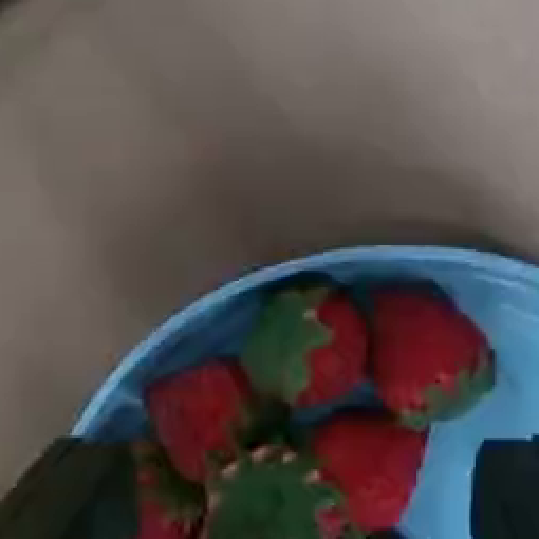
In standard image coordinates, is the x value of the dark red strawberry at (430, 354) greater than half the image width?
Yes.
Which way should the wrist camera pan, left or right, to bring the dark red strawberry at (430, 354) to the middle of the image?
Right.
